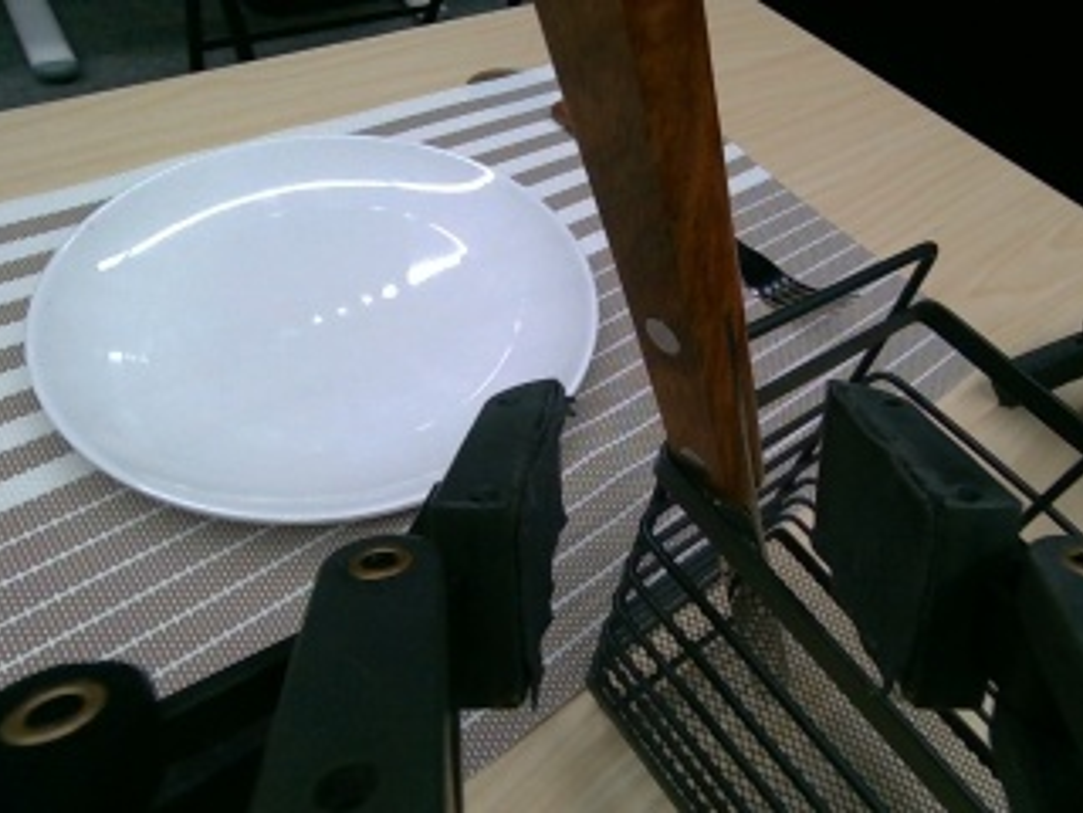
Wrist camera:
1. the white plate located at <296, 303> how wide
19.5 centimetres
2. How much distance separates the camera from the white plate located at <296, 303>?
29.0 centimetres
